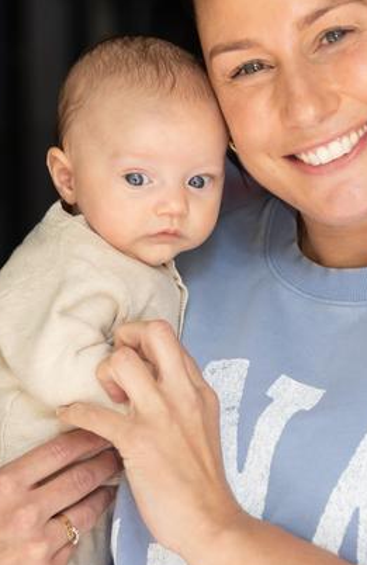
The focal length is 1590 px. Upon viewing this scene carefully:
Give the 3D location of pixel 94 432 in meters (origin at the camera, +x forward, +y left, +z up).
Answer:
(1.37, 0.08, -0.13)

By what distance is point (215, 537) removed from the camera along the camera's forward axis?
4.21 ft

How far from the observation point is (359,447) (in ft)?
4.45

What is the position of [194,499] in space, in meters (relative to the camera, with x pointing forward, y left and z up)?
(1.29, -0.01, -0.18)

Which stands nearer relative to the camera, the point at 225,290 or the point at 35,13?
the point at 225,290

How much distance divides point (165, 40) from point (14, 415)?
41cm

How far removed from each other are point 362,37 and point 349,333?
27 centimetres

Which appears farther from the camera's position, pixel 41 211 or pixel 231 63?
pixel 41 211

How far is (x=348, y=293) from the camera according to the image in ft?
4.79

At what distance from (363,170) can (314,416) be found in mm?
229

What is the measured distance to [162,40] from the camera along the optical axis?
161 centimetres

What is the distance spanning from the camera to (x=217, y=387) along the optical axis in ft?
4.88

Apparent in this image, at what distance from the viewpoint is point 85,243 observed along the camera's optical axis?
1.55m

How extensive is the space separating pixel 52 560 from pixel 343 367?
0.33m

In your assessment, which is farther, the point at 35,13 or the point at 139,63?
the point at 35,13

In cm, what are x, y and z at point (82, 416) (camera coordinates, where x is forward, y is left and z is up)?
(138, 9, -12)

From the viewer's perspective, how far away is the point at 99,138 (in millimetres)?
1547

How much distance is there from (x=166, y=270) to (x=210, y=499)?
35 cm

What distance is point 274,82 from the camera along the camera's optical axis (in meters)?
1.46

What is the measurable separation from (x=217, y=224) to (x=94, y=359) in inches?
10.6

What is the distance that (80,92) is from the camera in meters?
1.58
